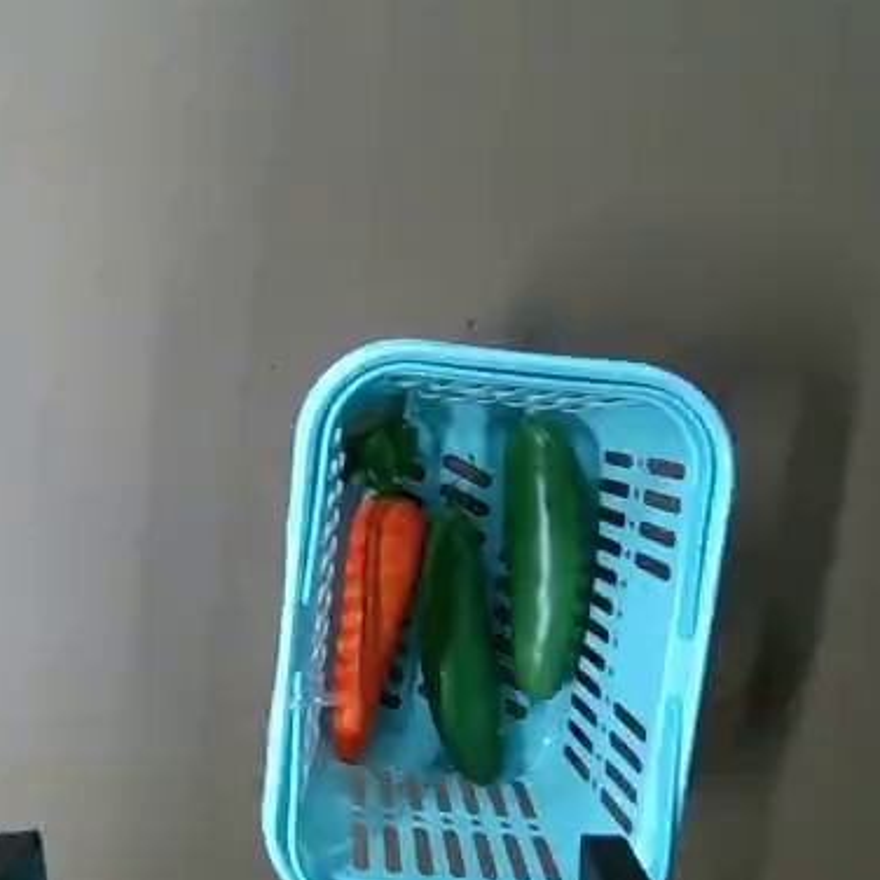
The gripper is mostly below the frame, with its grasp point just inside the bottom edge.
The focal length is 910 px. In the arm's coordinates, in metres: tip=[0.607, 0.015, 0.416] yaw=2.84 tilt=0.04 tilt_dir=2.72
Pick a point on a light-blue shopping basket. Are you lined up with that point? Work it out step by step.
Light-blue shopping basket: pixel (307, 637)
Spot straight below the gripper: (332, 547)
Error right in the picture ≈ -0.011 m
Error up in the picture ≈ -0.031 m
Picture right, in the arm's axes = (cos(yaw), sin(yaw)) = (cos(2.84), sin(2.84)) = (-0.955, 0.297)
Picture up, in the arm's axes = (-sin(yaw), cos(yaw)) = (-0.297, -0.955)
Move = error right × picture right + error up × picture up = -0.011 × (-0.955, 0.297) + (-0.031) × (-0.297, -0.955) = (0.020, 0.026) m
Target = tip + move = (0.607, 0.015) + (0.020, 0.026) = (0.627, 0.041) m
Distance to move = √(0.020² + 0.026²) = 0.033 m
Lined up (within 0.02 m)? 0.033 ≥ 0.02, so no
